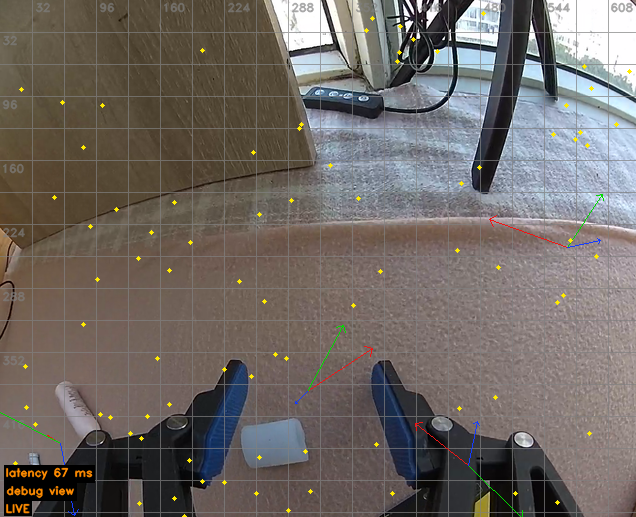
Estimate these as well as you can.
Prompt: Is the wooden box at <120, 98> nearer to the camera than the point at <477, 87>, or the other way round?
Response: the wooden box at <120, 98>

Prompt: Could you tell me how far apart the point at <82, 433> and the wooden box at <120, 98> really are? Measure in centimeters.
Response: about 23.6 centimeters

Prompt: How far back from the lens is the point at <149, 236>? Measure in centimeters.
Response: about 20.6 centimeters

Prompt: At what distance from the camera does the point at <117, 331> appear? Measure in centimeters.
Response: about 17.1 centimeters

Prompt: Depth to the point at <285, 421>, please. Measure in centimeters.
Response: about 11.5 centimeters

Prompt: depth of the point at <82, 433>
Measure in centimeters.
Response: about 12.1 centimeters

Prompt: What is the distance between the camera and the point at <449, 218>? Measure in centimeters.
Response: about 14.6 centimeters

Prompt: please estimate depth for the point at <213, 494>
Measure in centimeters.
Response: about 10.8 centimeters

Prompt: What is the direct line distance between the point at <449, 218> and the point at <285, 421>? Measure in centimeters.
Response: about 13.3 centimeters

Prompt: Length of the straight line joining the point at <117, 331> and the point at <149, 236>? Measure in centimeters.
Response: about 8.0 centimeters

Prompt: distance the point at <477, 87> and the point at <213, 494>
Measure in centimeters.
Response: about 37.2 centimeters

